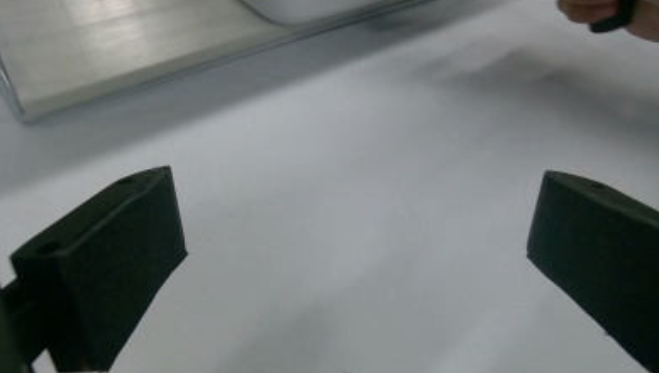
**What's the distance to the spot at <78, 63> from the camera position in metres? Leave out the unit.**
0.217

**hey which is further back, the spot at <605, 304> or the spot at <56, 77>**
spot at <56, 77>

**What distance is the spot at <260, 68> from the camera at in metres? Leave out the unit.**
0.255

